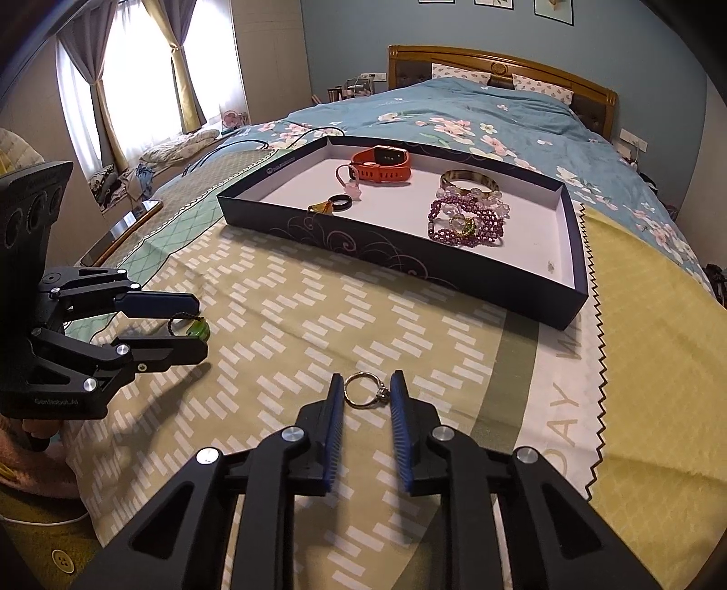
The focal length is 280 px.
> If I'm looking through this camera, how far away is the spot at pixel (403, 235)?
Roughly 0.154 meters.
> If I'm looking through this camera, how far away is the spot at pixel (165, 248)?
Roughly 0.223 meters.
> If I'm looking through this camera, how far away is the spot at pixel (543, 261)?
Roughly 0.180 meters.
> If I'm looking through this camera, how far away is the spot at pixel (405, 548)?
Roughly 0.081 meters.
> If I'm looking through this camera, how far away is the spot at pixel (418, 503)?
Roughly 0.094 meters.
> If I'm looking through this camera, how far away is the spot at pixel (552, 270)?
Roughly 0.174 meters.
